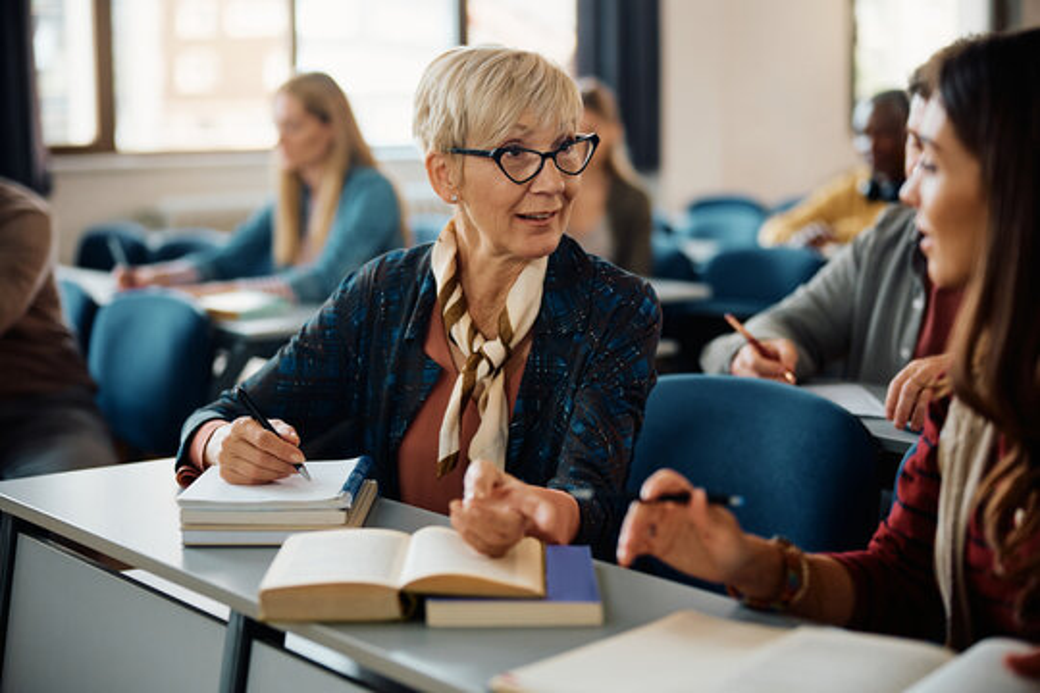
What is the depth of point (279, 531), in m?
1.38
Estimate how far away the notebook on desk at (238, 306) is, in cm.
333.2
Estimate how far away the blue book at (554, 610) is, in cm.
113.5
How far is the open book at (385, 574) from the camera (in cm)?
115.1
